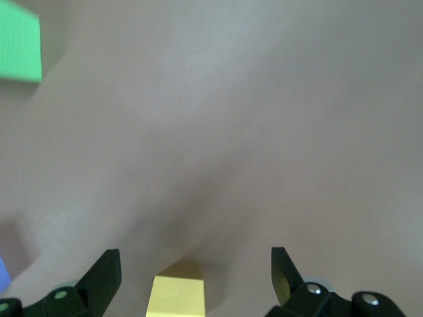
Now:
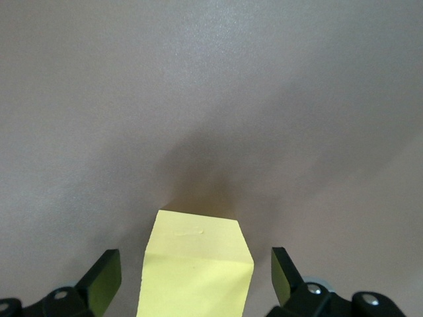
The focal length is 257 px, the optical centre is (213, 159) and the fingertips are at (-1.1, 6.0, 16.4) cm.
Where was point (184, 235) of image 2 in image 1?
[168, 297]
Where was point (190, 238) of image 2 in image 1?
[171, 299]
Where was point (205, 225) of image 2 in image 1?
[182, 287]
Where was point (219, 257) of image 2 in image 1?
[186, 312]
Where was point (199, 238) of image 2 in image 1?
[177, 298]
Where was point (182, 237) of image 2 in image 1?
[167, 298]
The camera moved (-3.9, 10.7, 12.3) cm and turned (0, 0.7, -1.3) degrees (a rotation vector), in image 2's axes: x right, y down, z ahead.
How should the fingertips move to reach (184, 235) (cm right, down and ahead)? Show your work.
In image 1: (168, 297)
Lens distortion: small
Without the rotation = (168, 297) rotated by (0, -0.7, 1.3) degrees = (162, 296)
Parallax in y = 296 − 235 = 61 px
Pixels from centre = 296 − 159 = 137 px
Depth = (focal length × move down − pixels from centre × move ahead) / parallax = (257 × 10.7 − 137 × 12.3) / 61 = (2749.9 − 1685.1) / 61 = 1064.8 / 61 = 17.5 cm
Right of the camera = (x − centre x) × depth / focal length = (184 − 213) × 17.5 / 257 = -2.0 cm
Down from the camera = (y − centre y) × depth / focal length = (235 − 159) × 17.5 / 257 = 5.2 cm
Offset = (right, down, depth) − fingertips = (-2.0, 5.2, 17.5) − (-1.1, 6.0, 16.4) = (-0.9, -0.8, 1.1) cm
Between the fingers? maybe
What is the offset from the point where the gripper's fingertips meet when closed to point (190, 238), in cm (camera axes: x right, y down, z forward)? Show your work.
In image 1: (171, 299)
Lens distortion: small
Without the rotation = (171, 299) rotated by (0, -0.7, 1.3) degrees = (165, 298)
Parallax in y = 298 − 238 = 60 px
Pixels from centre = 298 − 159 = 139 px
Depth = (focal length × move down − pixels from centre × move ahead) / parallax = (257 × 10.7 − 139 × 12.3) / 60 = (2749.9 − 1709.7) / 60 = 1040.2 / 60 = 17.3 cm
Right of the camera = (x − centre x) × depth / focal length = (190 − 213) × 17.3 / 257 = -1.5 cm
Down from the camera = (y − centre y) × depth / focal length = (238 − 159) × 17.3 / 257 = 5.3 cm
Offset = (right, down, depth) − fingertips = (-1.5, 5.3, 17.3) − (-1.1, 6.0, 16.4) = (-0.4, -0.7, 0.9) cm
Between the fingers? maybe
